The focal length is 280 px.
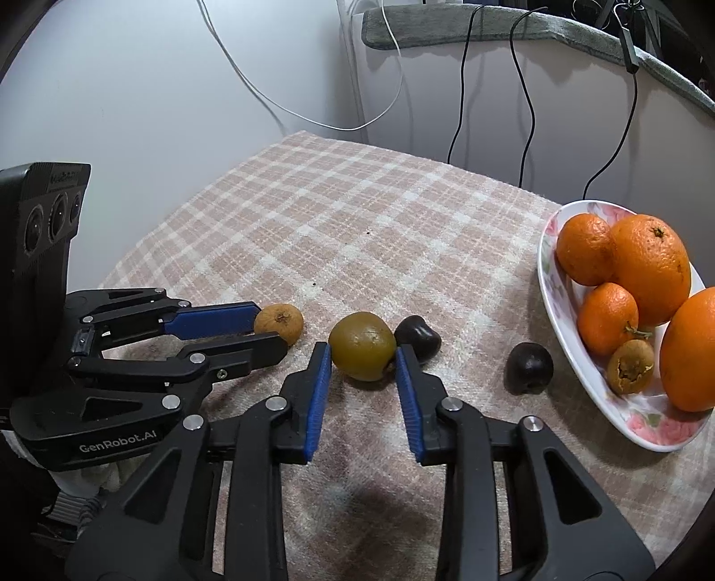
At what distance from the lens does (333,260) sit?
0.615ft

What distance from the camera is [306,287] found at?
17.6cm

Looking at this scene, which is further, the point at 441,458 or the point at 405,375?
the point at 405,375

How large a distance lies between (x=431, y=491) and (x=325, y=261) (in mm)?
153

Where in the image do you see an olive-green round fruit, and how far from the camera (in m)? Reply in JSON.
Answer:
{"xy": [362, 345], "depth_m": 0.116}

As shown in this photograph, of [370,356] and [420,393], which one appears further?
[370,356]

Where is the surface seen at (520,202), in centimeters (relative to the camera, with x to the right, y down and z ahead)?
(13.9, -6.9, 20.2)

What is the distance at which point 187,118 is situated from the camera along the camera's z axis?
25.2cm

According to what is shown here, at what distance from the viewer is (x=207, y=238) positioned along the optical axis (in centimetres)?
23.3

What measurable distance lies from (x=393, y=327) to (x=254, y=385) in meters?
0.084

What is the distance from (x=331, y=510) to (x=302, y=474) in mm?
22

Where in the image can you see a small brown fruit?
[630, 366]

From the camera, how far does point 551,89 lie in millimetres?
230

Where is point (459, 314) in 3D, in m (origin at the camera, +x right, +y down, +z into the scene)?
(0.056, 0.018, 0.148)

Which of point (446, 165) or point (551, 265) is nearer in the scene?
point (551, 265)

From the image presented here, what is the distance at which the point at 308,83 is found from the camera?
1.185ft

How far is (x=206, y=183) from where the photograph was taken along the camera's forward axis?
12.55 inches

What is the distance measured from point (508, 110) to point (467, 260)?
0.308m

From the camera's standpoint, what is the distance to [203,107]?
0.261 metres

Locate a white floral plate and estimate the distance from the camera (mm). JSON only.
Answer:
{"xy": [554, 304], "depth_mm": 107}
